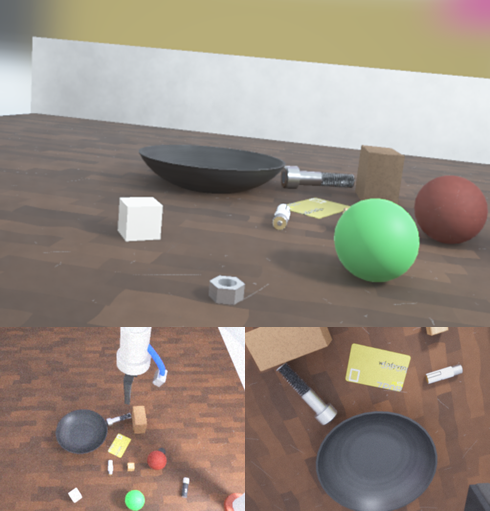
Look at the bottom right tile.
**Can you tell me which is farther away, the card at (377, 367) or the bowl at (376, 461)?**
The bowl.

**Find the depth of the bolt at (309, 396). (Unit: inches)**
About 13.3 inches.

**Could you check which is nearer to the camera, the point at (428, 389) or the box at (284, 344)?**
The box at (284, 344).

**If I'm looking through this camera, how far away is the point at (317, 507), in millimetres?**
About 455 millimetres.

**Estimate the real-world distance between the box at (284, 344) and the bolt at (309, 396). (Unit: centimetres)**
About 8.8 centimetres.

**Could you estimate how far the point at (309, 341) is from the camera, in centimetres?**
About 26.9 centimetres.

